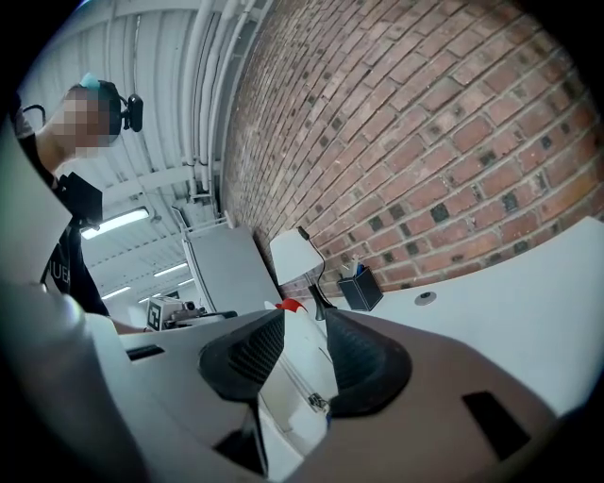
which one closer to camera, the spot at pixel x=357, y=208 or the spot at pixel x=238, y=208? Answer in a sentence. The spot at pixel x=357, y=208 is closest.
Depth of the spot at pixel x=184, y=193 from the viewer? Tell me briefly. About 198.7 centimeters from the camera.
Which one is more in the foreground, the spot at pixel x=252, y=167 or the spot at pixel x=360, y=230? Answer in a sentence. The spot at pixel x=360, y=230 is in front.
